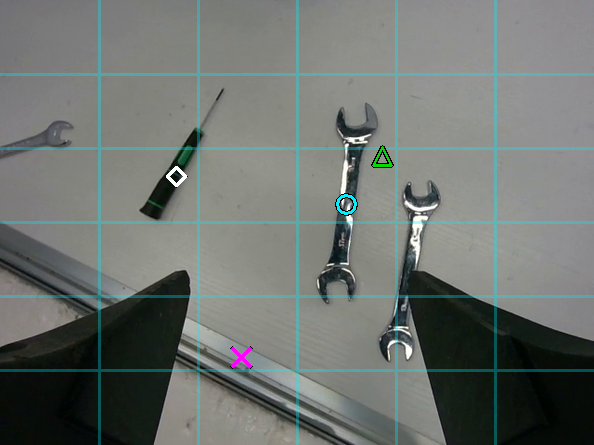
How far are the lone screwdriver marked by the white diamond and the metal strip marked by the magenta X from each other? Between the lone screwdriver marked by the white diamond and the metal strip marked by the magenta X, the distance is 181 mm.
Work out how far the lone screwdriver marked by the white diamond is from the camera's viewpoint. The picture puts the lone screwdriver marked by the white diamond at a depth of 352 mm.
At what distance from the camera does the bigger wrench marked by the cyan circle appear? In this image, the depth of the bigger wrench marked by the cyan circle is roughly 330 mm.
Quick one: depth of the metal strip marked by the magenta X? Judging by eye, the metal strip marked by the magenta X is 328 mm from the camera.
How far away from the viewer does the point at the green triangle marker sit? The point at the green triangle marker has a depth from the camera of 332 mm.
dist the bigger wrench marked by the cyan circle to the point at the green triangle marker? distance from the bigger wrench marked by the cyan circle to the point at the green triangle marker is roughly 55 mm
